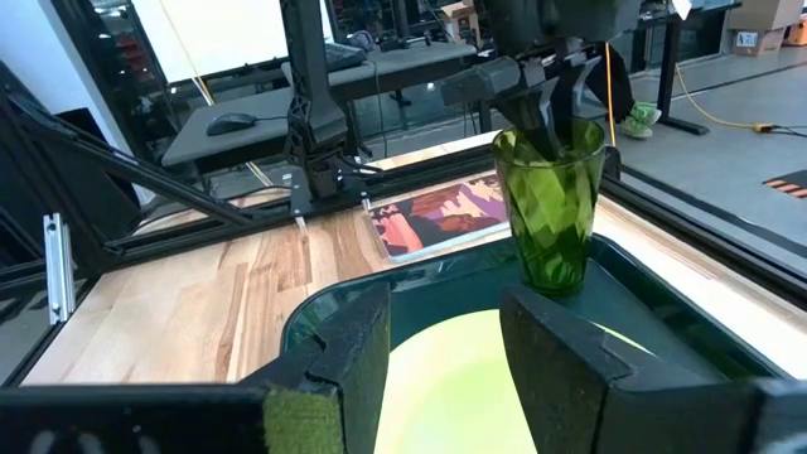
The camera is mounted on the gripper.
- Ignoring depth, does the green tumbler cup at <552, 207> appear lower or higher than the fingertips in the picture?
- higher
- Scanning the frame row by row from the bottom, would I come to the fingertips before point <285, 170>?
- yes
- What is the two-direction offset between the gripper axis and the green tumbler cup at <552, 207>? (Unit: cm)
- right by 11.0 cm and down by 5.0 cm
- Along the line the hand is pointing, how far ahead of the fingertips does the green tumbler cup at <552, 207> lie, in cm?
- roughly 23.7 cm
